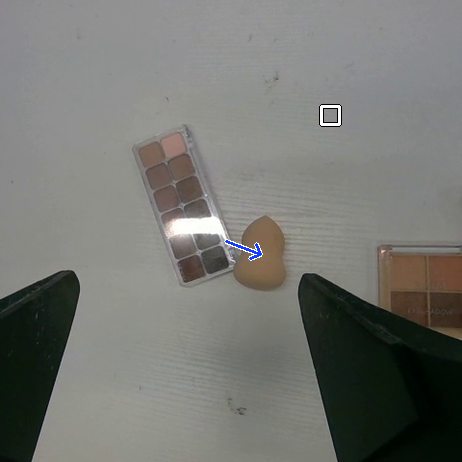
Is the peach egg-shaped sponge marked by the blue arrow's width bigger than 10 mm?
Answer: yes
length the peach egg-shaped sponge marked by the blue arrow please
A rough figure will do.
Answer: 53 mm
